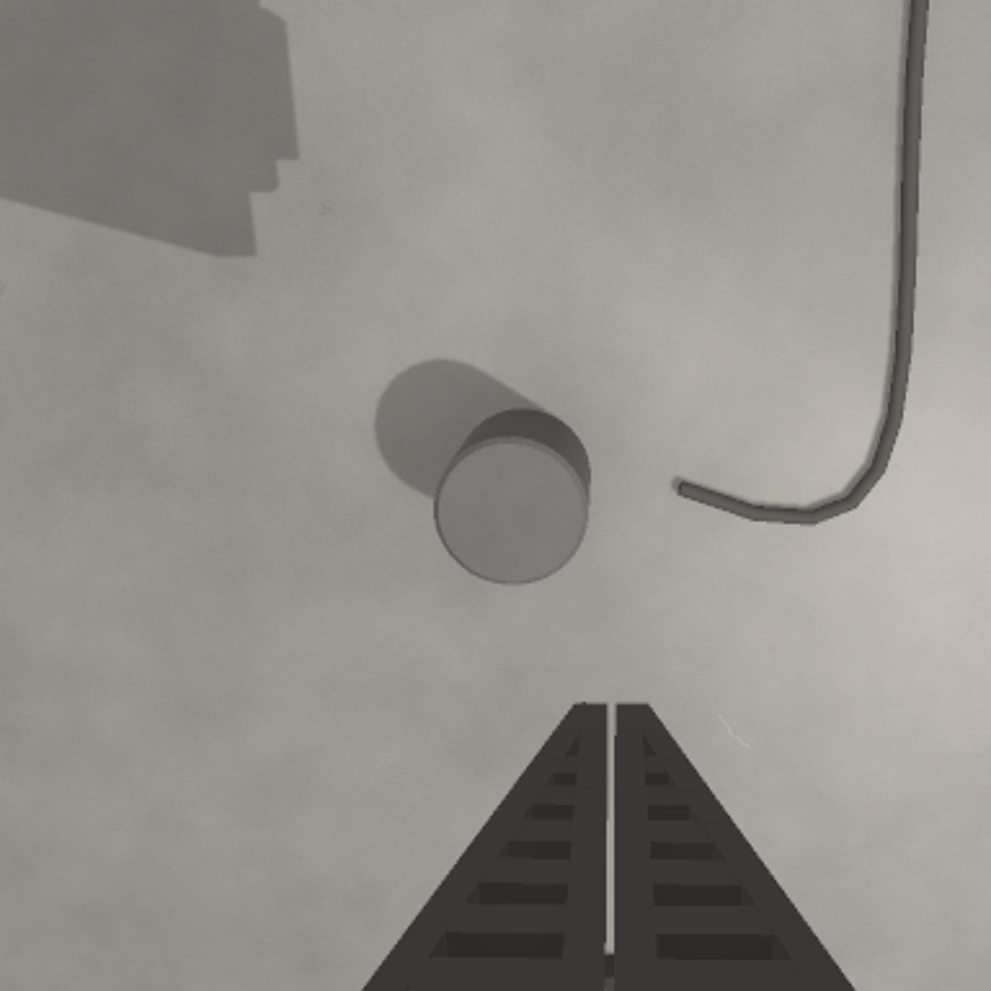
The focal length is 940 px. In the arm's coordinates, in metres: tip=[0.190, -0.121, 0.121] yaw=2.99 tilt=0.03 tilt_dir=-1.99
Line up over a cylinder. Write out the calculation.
Cylinder: at (514, 499)
Spot straight below the gripper: (607, 454)
Error right in the image: about -0.022 m
Error up in the image: about -0.002 m
Image right, in the arm's axes = (cos(yaw), sin(yaw)) = (cos(2.99), sin(2.99)) = (-0.989, 0.151)
Image up, in the arm's axes = (-sin(yaw), cos(yaw)) = (-0.151, -0.989)
Move = error right * image right + error up * image up = -0.022 * (-0.989, 0.151) + (-0.002) * (-0.151, -0.989) = (0.022, -0.001) m
New position = tip + move = (0.190, -0.121) + (0.022, -0.001) = (0.212, -0.122) m
Distance to move = sqrt(0.022^2 + (-0.001)^2) = 0.022 m
Lined up before the move (within 0.02 m)? 0.022 >= 0.02, so no
